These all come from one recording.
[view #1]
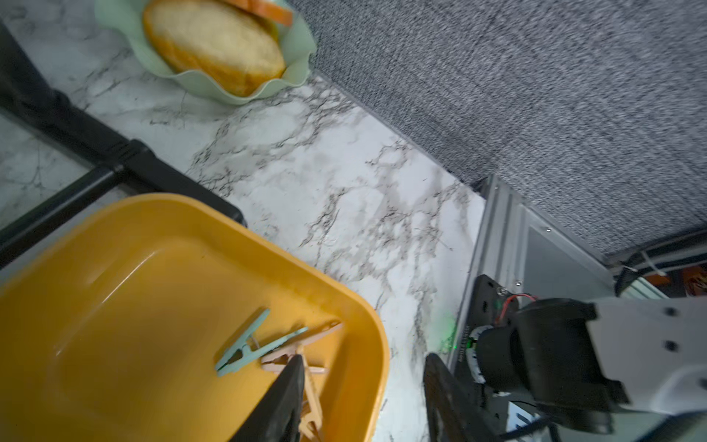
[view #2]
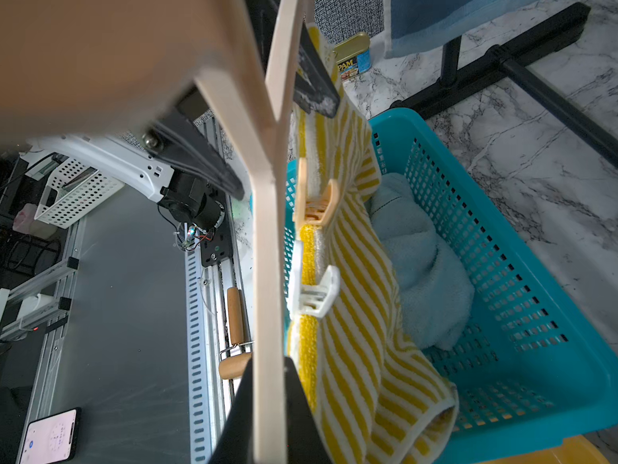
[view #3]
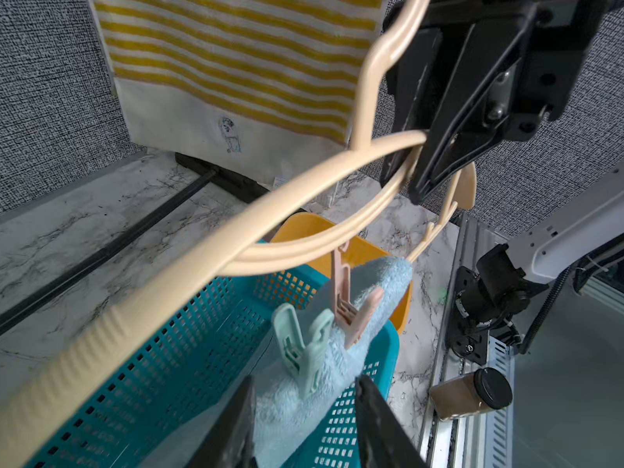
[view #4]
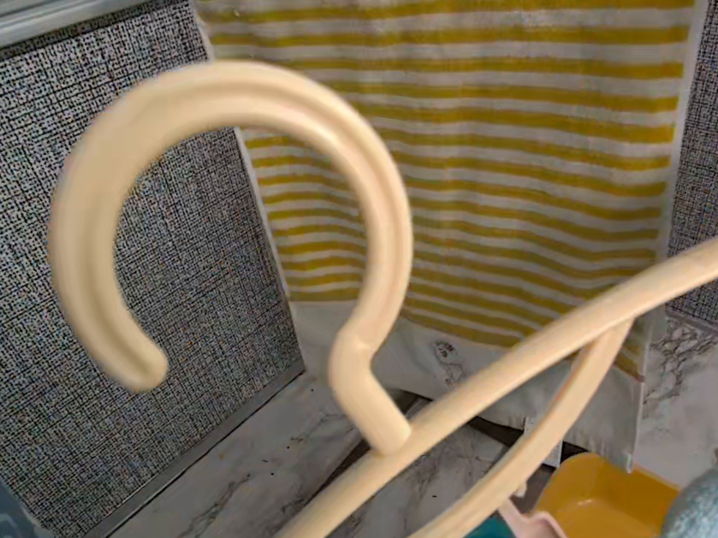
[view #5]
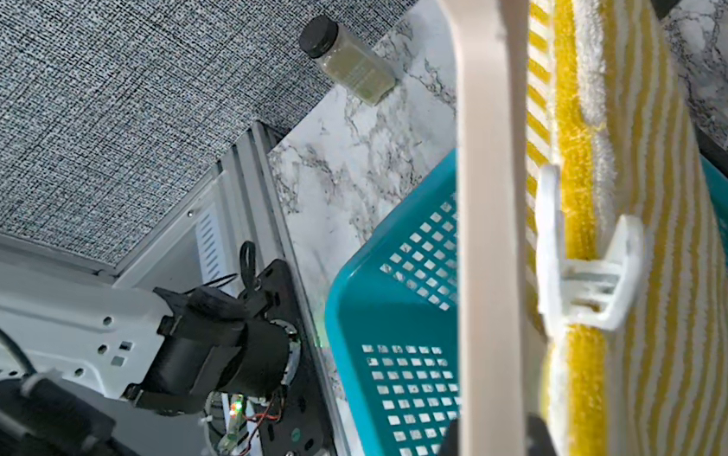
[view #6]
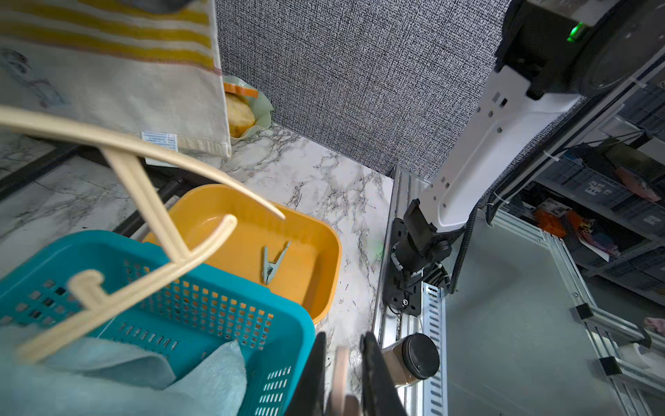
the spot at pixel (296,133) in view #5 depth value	756mm
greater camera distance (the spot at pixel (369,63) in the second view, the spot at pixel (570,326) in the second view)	the spot at pixel (369,63) in the second view
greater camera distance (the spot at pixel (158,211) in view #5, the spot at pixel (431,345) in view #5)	the spot at pixel (158,211) in view #5
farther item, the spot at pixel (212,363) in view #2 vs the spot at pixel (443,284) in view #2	the spot at pixel (212,363) in view #2
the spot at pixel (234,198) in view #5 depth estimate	784mm
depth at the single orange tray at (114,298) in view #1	197mm
